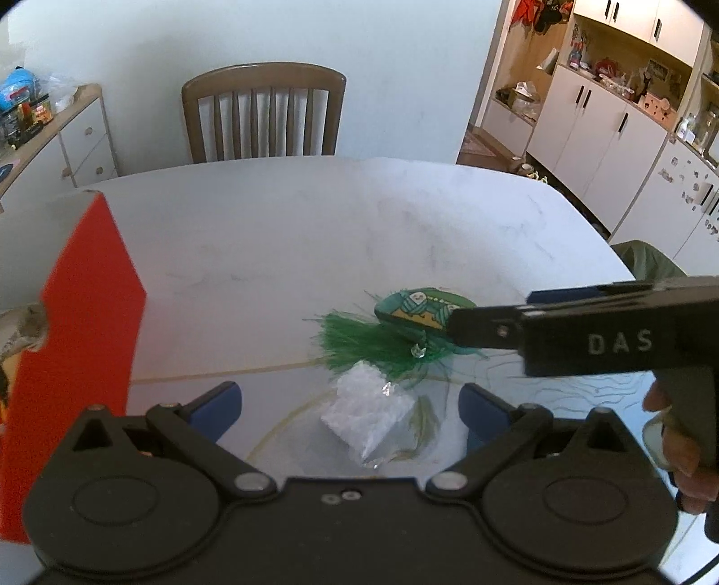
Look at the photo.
Input: Camera-wise, point [218, 84] or the wooden chair located at [265, 114], which is closer?
Output: Point [218, 84].
Input: Camera-wise, point [404, 130] or the red open box located at [76, 341], which is closer?
Output: The red open box located at [76, 341].
Input: Camera-wise, point [233, 114] or point [561, 269], which is closer?
Output: Point [561, 269].
Input: Camera-wise, point [177, 293] or point [315, 78], which is closer?
Output: Point [177, 293].
Input: Give me the direct distance from the wooden chair located at [265, 114] to the red open box located at [76, 341]. Say it as you would aloud.
Output: Nine hundred nineteen millimetres.
Input: Tell me the distance from the camera to point [558, 398]. Say it as you would aloud.
Output: Two hundred thirty-five millimetres.
Input: distance between point [177, 293] and point [558, 398]? Say it as you would aloud.
Output: Three hundred thirty-one millimetres.
